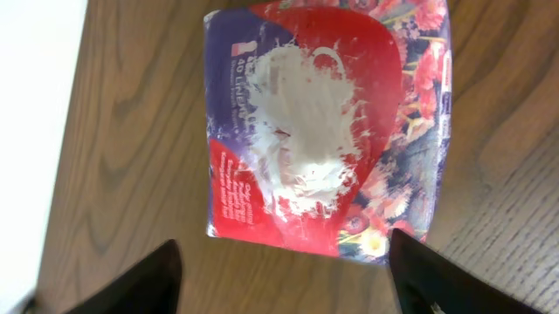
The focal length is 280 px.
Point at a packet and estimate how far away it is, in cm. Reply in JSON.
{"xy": [327, 71], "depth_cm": 12.2}
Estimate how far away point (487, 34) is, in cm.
14.5
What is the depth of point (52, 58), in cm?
26.6
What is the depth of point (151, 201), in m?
0.276
